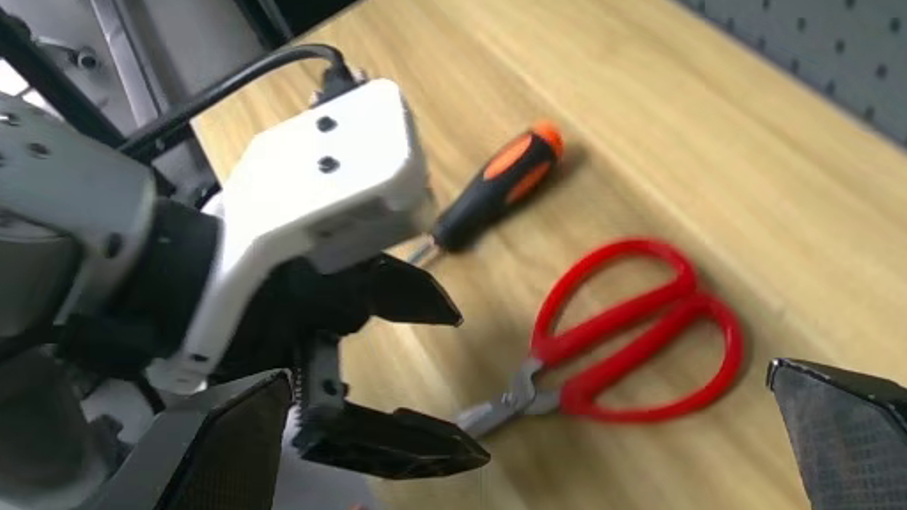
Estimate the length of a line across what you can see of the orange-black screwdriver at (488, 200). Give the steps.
True size ≈ 2.4 cm
Opposite edges: (471, 181), (502, 216)
Size in pixels = √((502 - 471)² + (216 - 181)²) = 47 px
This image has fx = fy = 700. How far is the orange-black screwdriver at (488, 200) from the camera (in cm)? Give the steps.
Depth = focal length × true size / size in pixels = 700 × 2.4 / 47 = 35.7 cm
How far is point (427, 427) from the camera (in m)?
0.249
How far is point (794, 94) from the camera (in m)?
0.356
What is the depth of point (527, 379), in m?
0.310
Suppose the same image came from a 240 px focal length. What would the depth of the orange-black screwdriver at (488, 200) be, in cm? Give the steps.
Depth = focal length × true size / size in pixels = 240 × 2.4 / 47 = 12.3 cm
